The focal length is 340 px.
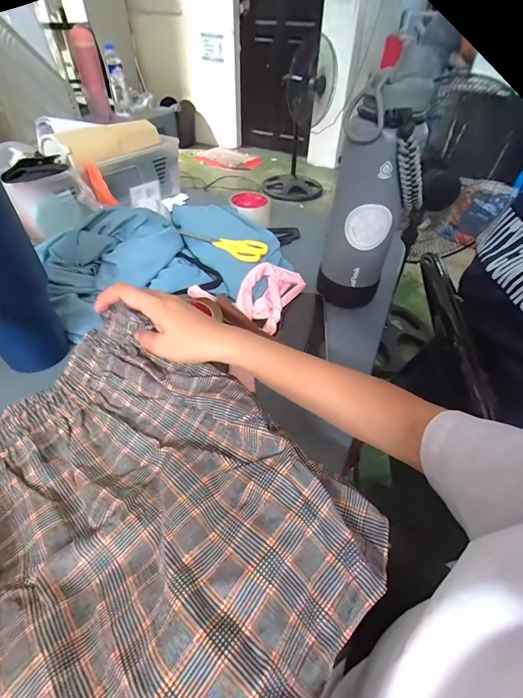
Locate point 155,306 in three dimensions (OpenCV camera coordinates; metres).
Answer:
(-0.098, -0.039, 0.319)

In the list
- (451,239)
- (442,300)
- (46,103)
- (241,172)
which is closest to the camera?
(442,300)

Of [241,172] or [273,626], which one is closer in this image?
[273,626]

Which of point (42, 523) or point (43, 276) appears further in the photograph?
point (43, 276)

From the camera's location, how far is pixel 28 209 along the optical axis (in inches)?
21.84

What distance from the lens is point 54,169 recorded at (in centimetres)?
54.6

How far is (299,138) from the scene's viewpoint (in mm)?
2340

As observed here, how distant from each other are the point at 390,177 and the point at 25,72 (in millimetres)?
1063

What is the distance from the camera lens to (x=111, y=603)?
0.231m

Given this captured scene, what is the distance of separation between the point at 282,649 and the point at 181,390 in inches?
8.46

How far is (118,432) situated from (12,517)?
102 millimetres

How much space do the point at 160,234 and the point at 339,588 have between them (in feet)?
1.644

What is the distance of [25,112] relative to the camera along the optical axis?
36.61 inches

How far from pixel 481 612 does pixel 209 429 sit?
0.734ft

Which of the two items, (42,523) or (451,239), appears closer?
(42,523)

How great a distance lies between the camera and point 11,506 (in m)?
0.295

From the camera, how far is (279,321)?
46.7cm

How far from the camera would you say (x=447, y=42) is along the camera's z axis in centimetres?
206.2

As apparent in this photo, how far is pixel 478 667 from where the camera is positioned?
0.169m

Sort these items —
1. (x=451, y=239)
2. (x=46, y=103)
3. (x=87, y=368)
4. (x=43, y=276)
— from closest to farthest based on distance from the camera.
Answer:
(x=87, y=368) < (x=43, y=276) < (x=46, y=103) < (x=451, y=239)

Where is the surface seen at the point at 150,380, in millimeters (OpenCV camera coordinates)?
(-111, 31, 346)

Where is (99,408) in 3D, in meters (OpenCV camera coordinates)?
(-0.163, 0.059, 0.345)

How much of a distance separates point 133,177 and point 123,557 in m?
0.659
